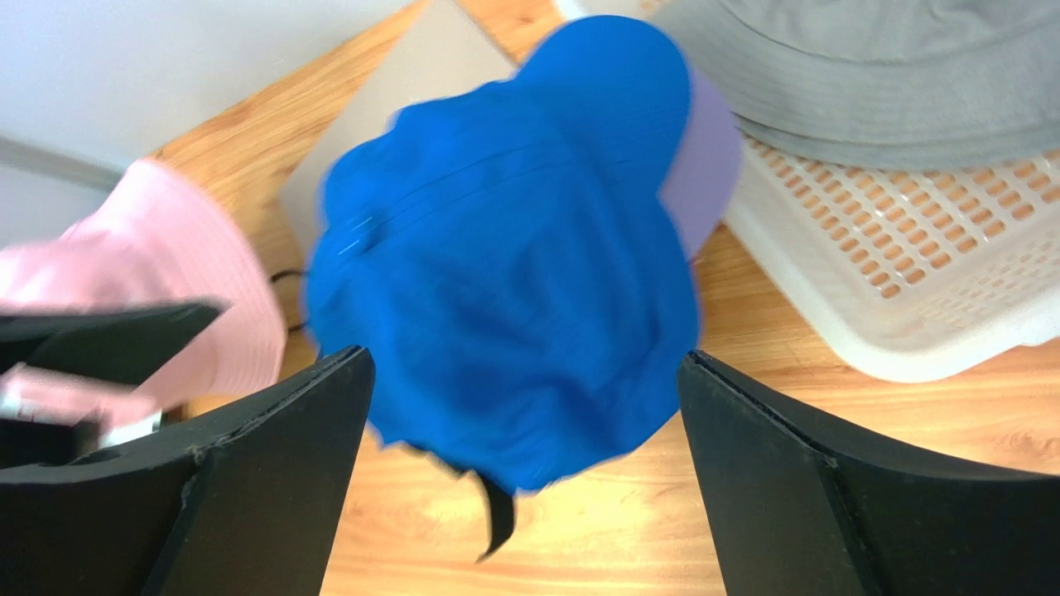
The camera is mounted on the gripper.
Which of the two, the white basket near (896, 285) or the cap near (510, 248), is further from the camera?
The white basket.
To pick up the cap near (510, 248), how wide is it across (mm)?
166mm.
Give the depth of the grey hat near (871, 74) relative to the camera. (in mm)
328mm.
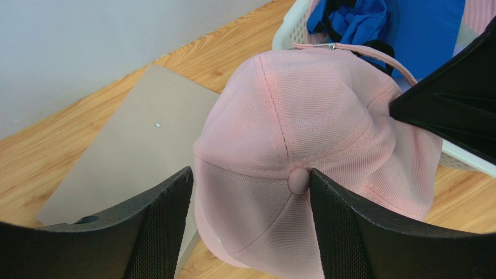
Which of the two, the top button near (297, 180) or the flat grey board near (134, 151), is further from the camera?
The flat grey board.
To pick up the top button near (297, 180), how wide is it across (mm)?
12mm.
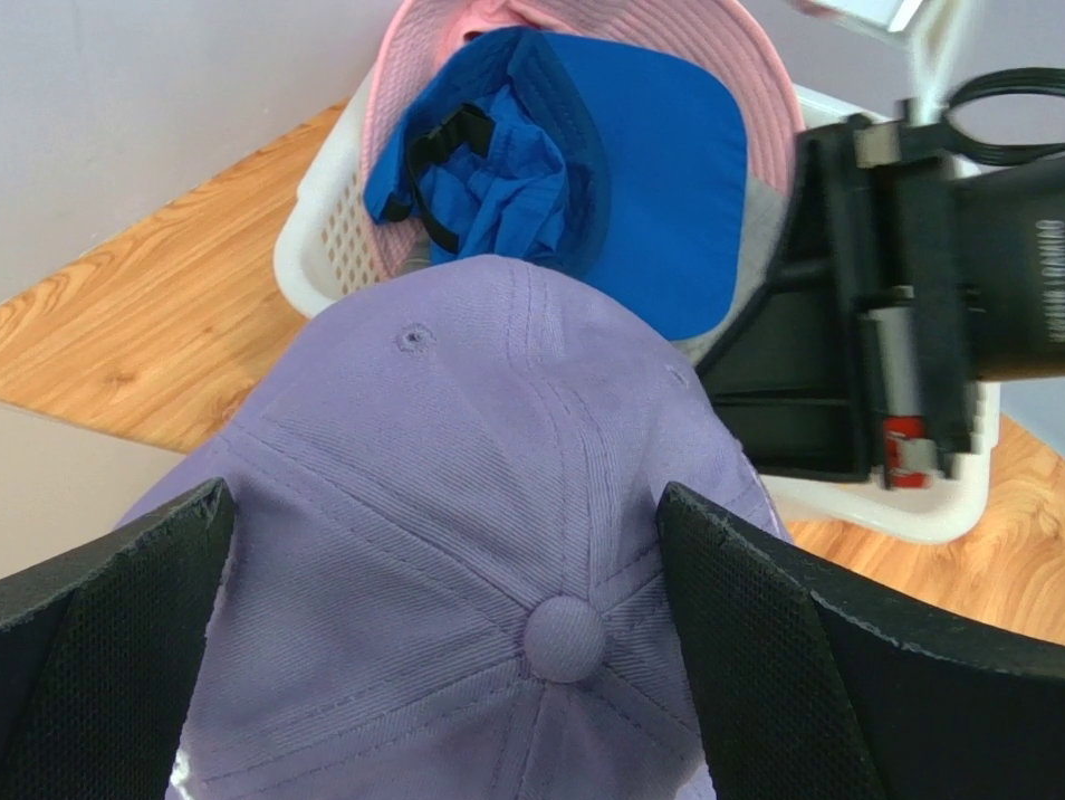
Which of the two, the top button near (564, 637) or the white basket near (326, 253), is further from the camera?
The white basket.
